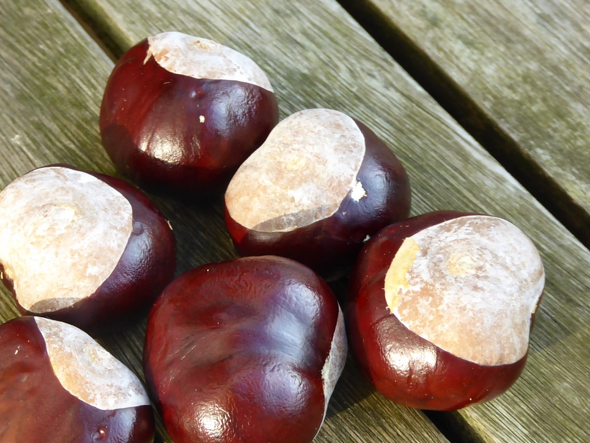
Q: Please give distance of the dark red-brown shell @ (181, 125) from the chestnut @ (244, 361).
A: 4.7cm
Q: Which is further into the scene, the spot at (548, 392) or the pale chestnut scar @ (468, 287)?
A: the spot at (548, 392)
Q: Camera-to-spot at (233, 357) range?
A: 16.4cm
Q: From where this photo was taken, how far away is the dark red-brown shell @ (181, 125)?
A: 18.4cm
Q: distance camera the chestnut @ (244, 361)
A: 16.3cm
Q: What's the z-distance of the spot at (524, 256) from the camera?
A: 17.1cm
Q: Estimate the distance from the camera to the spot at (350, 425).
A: 18.9cm
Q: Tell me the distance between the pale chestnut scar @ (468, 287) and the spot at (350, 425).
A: 3.8cm
